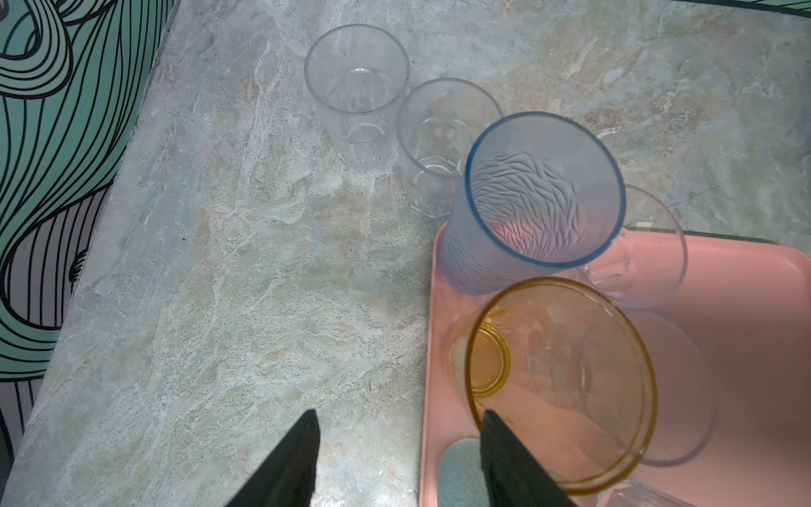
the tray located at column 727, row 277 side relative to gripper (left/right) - Right.
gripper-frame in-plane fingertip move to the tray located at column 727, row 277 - 0.33 m right, then 0.05 m down.
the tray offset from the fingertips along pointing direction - 0.18 m.
